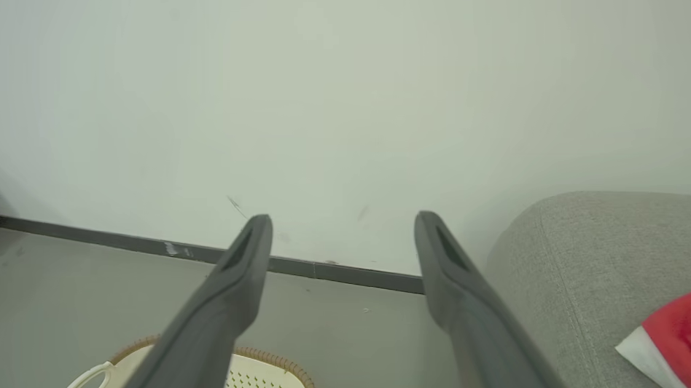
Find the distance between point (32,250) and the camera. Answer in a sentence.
The camera is 85.9 centimetres from point (32,250).
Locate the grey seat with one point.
(592,278)
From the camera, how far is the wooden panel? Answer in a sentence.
This image doesn't seem to have a wooden panel in it.
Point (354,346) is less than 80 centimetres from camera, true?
Yes
